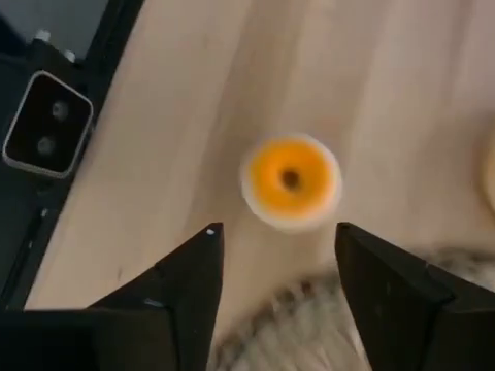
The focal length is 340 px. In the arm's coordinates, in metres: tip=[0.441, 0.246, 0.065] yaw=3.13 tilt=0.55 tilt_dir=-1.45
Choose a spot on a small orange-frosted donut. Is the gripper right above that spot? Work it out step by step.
Small orange-frosted donut: pixel (290, 181)
Spot straight below the gripper: (285, 242)
Error right in the picture ≈ 0.003 m
Error up in the picture ≈ 0.028 m
Picture right, in the arm's axes = (cos(yaw), sin(yaw)) = (cos(3.13), sin(3.13)) = (-1.000, 0.012)
Picture up, in the arm's axes = (-sin(yaw), cos(yaw)) = (-0.012, -1.000)
Move = error right × picture right + error up × picture up = 0.003 × (-1.000, 0.012) + 0.028 × (-0.012, -1.000) = (-0.003, -0.028) m
New position = tip + move = (0.441, 0.246) + (-0.003, -0.028) = (0.438, 0.218) m
Length of the move = √((-0.003)² + (-0.028)²) = 0.028 m
Lined up (within 0.02 m)? 0.028 ≥ 0.02, so no
